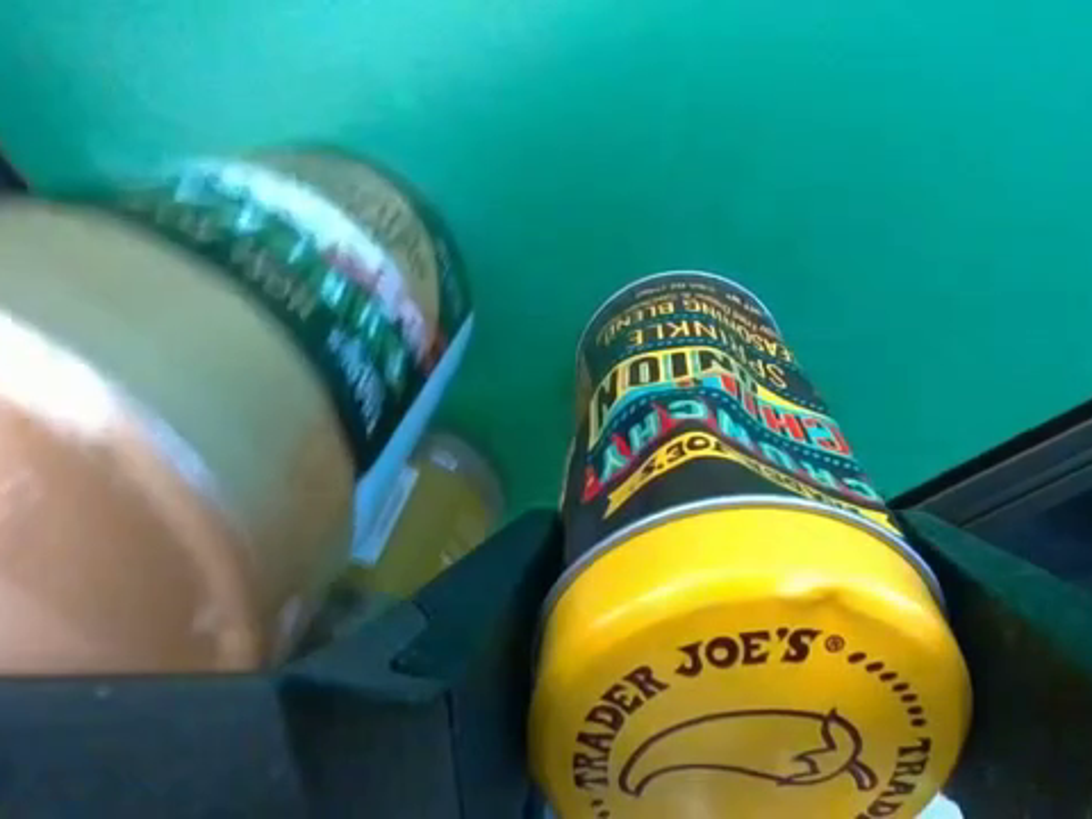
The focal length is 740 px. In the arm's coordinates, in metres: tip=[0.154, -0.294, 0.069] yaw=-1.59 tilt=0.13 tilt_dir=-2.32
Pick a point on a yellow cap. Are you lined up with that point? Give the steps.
Yellow cap: pixel (749, 695)
Spot straight below the gripper: (705, 544)
Gap right in the picture ≈ -0.003 m
Gap up in the picture ≈ 0.010 m, after correcting for the viewing angle (in raw pixels, the point is below the landing spot)
Picture right, in the arm's axes = (cos(yaw), sin(yaw)) = (cos(-1.59), sin(-1.59)) = (-0.019, -1.000)
Picture up, in the arm's axes = (-sin(yaw), cos(yaw)) = (1.000, -0.019)
Move = gap right × picture right + gap up × picture up = -0.003 × (-0.019, -1.000) + 0.010 × (1.000, -0.019) = (0.010, 0.003) m
Goal = tip + move = (0.154, -0.294) + (0.010, 0.003) = (0.164, -0.291) m
Length of the move = √(0.010² + 0.003²) = 0.010 m
Lined up (within 0.02 m)? 0.010 < 0.02, so yes
